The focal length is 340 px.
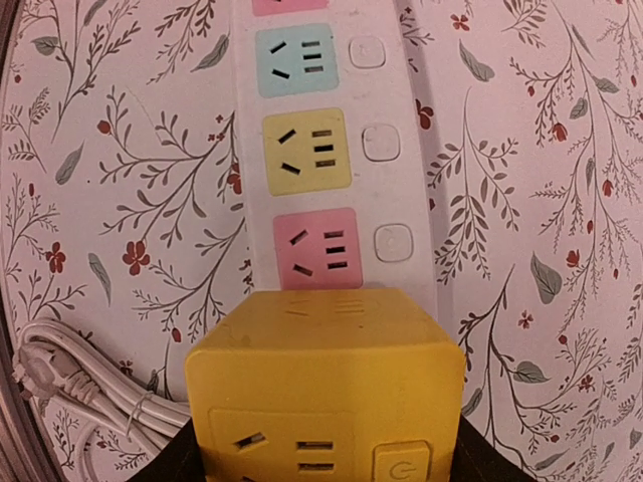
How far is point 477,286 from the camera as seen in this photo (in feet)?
0.565

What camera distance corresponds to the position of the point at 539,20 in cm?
16.0

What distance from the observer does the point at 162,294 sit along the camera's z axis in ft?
0.558

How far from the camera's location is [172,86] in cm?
16.1

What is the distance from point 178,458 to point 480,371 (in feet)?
0.565

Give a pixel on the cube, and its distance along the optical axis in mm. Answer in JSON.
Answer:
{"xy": [322, 392], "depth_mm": 62}

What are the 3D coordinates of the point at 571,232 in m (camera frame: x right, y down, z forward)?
(0.150, -0.004, 0.171)

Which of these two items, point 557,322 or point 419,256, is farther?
point 557,322

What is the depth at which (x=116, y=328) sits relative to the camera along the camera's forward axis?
17.2 cm

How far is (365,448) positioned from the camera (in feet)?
0.206

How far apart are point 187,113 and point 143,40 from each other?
0.061 metres

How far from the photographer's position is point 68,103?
0.160 metres

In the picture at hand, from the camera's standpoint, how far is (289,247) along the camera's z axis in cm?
13.9

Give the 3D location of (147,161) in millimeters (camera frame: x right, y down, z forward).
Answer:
(-94, -42, 165)

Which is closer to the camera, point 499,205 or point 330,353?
point 330,353

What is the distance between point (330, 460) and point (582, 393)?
0.746 ft

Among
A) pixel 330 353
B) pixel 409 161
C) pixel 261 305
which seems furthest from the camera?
pixel 409 161

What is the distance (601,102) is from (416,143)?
0.158 m
